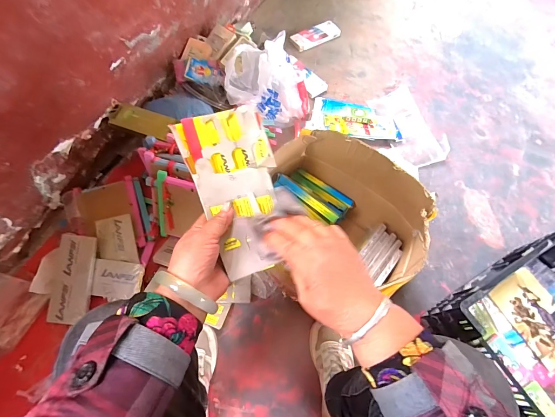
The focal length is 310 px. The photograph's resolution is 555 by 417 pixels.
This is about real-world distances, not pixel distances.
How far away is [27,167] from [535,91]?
1759mm

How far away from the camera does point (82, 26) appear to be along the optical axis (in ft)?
2.232

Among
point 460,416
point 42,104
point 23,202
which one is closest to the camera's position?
point 460,416

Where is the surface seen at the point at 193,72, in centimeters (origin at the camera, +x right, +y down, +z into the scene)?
(-26.0, -42.1, 95.4)

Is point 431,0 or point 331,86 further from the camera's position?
point 431,0

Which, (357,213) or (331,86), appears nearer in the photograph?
(357,213)

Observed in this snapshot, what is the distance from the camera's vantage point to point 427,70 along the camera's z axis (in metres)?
1.265

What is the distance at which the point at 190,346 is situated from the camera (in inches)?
12.23

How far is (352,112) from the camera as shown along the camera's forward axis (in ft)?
3.540

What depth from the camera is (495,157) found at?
3.547ft

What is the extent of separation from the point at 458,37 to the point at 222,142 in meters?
1.508

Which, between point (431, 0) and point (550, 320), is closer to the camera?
point (550, 320)

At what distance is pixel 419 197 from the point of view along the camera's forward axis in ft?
2.251

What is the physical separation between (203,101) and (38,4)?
1.400 ft

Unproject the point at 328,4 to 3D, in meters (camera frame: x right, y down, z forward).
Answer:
(0.236, -0.942, 1.424)

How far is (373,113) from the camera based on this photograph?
1.104 m

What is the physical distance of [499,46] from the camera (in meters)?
1.377

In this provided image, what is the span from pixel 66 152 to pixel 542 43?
1.960m

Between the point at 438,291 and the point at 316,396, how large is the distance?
0.424 metres

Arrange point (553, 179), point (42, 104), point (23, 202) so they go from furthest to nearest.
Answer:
point (553, 179) > point (23, 202) > point (42, 104)

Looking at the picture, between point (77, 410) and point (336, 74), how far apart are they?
1.243 m

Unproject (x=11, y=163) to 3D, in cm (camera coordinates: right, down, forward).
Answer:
(-57.8, -9.7, 66.9)

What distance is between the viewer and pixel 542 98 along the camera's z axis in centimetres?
124.5
